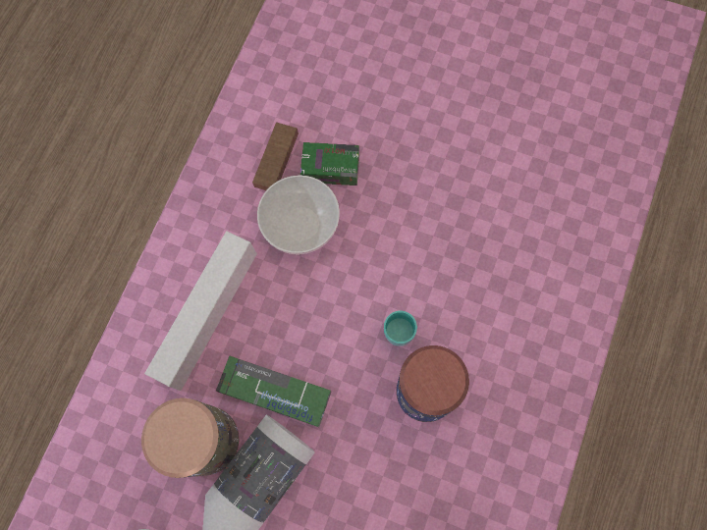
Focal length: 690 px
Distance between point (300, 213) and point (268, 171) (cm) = 6.4
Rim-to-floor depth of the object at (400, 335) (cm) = 2.6
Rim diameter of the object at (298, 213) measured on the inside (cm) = 9.1
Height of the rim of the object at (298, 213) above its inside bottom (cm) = 3.6
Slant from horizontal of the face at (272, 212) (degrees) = 47
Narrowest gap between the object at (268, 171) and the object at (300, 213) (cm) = 1.0
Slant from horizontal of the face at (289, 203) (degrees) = 38
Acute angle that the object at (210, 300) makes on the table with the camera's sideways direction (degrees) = 64
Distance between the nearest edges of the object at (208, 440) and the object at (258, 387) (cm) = 1.6
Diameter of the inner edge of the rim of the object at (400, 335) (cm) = 3.3
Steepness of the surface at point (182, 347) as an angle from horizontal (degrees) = 0
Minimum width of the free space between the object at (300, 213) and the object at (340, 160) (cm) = 0.8
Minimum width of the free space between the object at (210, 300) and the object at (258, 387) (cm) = 3.3
